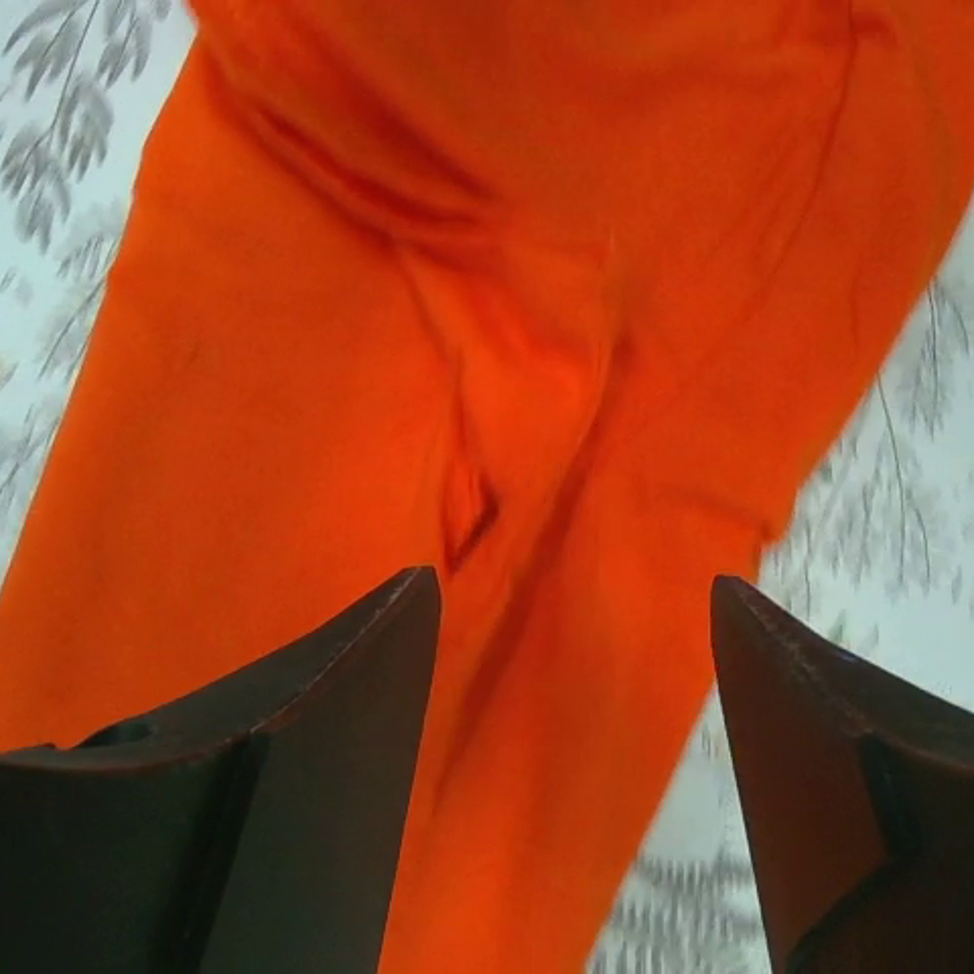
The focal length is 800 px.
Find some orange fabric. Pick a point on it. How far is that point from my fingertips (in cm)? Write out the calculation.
Where the fingertips would meet: pixel (571, 590), depth ~ 14.9 cm
Orange fabric: pixel (516, 295), depth ~ 21.7 cm
Forward = object depth - fingertip depth = 21.7 - 14.9 = 6.8 cm
Right of the fingertips ~ -1.6 cm
Down from the fingertips ~ -7.2 cm
Straight-line distance = sqrt(forward**2 + right**2 + down**2) = sqrt(6.8**2 + (-1.6)**2 + (-7.2)**2) = 10.0 cm
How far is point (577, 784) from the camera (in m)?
0.23
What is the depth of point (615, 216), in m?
0.22
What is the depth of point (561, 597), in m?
0.23
